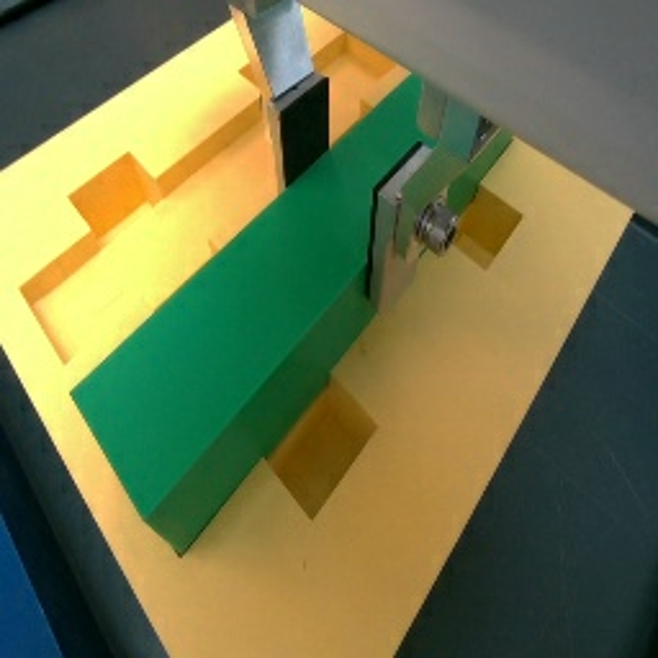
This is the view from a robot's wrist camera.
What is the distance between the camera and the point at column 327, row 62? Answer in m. 0.245 m
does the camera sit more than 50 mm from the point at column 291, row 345 Yes
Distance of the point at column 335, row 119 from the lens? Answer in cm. 22.3 cm
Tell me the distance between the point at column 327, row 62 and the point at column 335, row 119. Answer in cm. 4.1 cm
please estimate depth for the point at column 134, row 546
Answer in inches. 4.8 in
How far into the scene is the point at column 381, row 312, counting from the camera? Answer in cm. 13.2 cm
